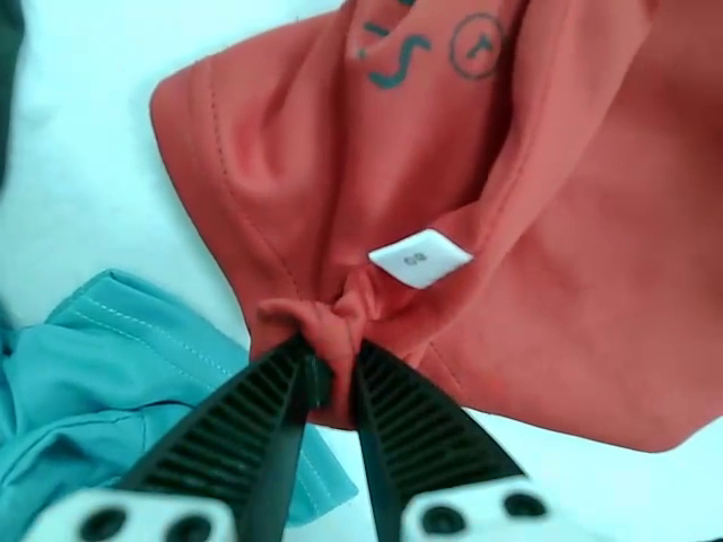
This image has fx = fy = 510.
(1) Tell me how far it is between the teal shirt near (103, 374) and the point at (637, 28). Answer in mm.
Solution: 175 millimeters.
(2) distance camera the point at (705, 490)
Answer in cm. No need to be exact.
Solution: 18 centimeters.
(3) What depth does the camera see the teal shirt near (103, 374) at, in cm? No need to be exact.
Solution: 16 centimeters.
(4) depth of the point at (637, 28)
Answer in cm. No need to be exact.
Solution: 12 centimeters.
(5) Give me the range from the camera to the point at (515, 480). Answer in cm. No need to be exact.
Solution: 8 centimeters.
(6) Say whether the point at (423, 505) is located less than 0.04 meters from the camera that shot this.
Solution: No.
